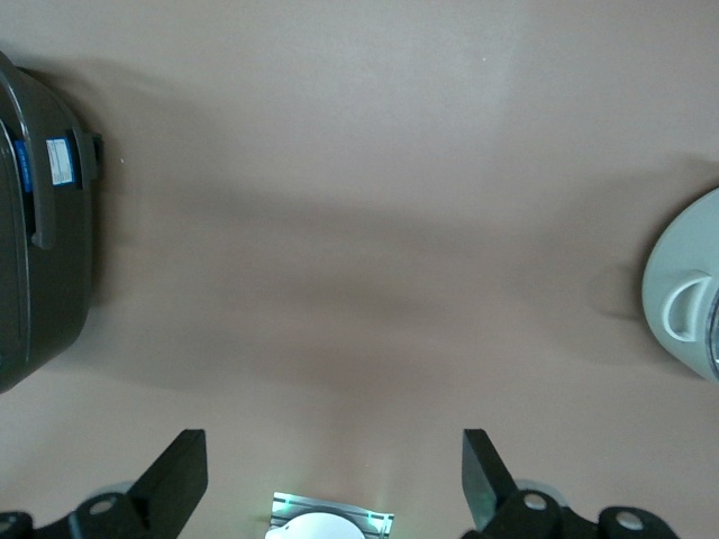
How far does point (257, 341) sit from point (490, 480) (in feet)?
1.69

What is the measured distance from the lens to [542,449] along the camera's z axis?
63.8 cm

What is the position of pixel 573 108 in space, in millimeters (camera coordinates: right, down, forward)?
(235, -186, 483)

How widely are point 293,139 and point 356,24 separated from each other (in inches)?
5.55

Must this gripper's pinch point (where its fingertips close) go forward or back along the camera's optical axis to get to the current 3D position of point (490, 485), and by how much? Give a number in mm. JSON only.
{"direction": "back", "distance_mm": 49}

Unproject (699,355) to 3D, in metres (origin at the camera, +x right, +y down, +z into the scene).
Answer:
(0.349, 0.084, 0.448)

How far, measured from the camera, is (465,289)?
1.838ft

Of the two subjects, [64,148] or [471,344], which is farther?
[471,344]

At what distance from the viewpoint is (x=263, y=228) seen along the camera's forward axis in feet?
1.79

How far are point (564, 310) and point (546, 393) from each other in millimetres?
127

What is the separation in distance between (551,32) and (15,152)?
53.9 centimetres

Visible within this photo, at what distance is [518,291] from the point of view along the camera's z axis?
55.8 centimetres

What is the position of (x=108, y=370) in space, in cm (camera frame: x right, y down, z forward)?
(-36.9, 13.9, 62.6)

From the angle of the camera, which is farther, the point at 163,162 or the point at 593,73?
the point at 163,162

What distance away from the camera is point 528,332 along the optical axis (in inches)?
22.71

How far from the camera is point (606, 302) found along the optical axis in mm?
557

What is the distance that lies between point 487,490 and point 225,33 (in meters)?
0.52

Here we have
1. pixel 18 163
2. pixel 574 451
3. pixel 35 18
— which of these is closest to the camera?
pixel 18 163

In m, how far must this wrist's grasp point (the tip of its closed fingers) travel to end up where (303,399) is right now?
0.48

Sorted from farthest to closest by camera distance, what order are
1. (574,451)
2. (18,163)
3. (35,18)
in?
(574,451) → (35,18) → (18,163)

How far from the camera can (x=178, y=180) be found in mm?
530

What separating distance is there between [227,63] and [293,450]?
1.758ft

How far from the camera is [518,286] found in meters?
0.56

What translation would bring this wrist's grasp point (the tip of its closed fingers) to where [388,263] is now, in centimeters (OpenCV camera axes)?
(4.2, -7.6, 38.9)

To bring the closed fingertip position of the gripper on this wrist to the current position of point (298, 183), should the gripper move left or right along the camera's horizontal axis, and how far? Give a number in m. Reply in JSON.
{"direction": "left", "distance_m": 0.068}

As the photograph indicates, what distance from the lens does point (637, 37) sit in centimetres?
45.8

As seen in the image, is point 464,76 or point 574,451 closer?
point 464,76
